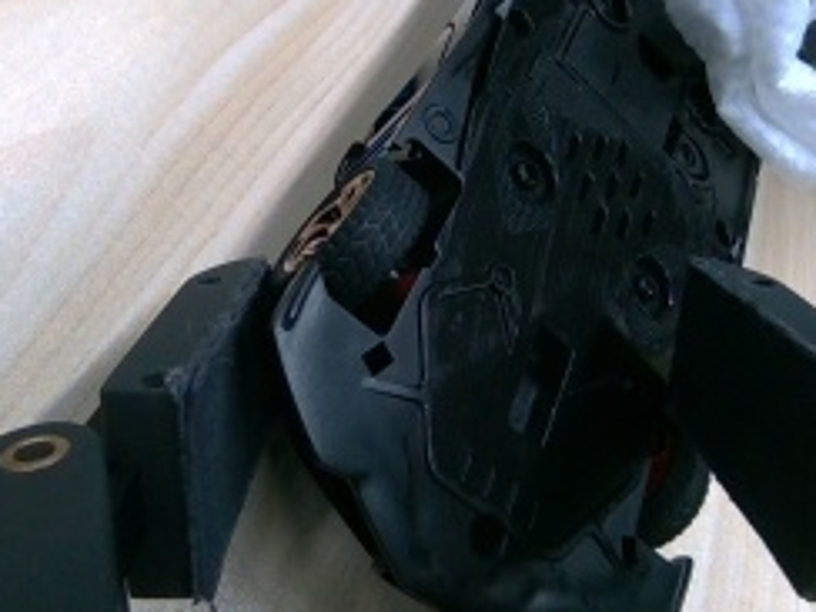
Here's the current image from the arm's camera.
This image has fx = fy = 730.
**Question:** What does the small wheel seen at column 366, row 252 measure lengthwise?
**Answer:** 1.7cm

